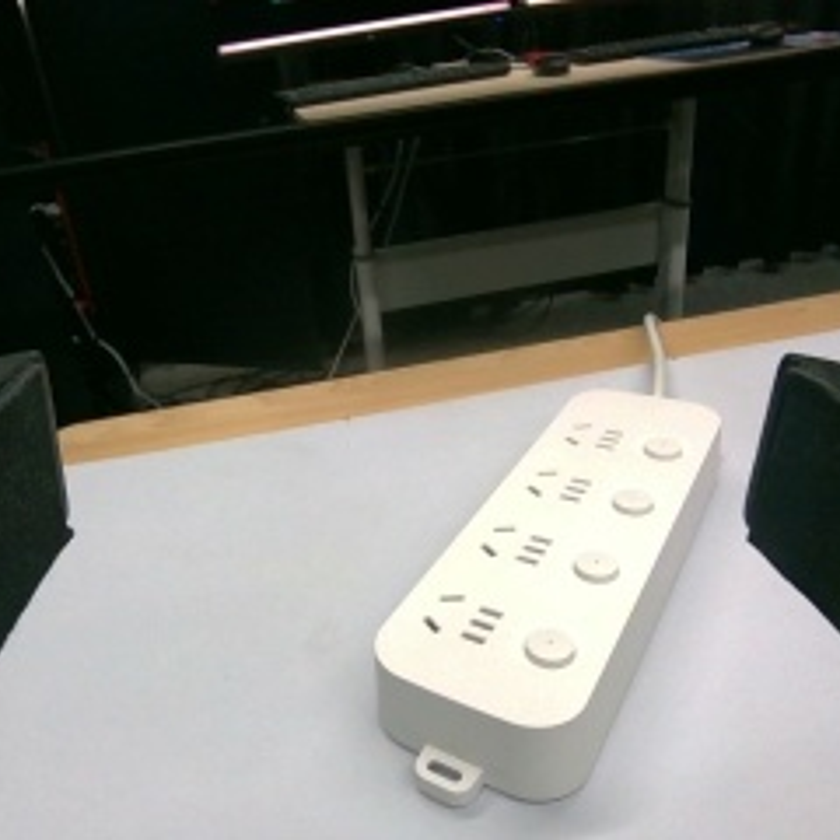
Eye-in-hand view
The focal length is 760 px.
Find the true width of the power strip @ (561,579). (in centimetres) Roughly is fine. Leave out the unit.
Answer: 7
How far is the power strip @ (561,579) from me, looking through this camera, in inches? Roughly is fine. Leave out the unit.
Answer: 10
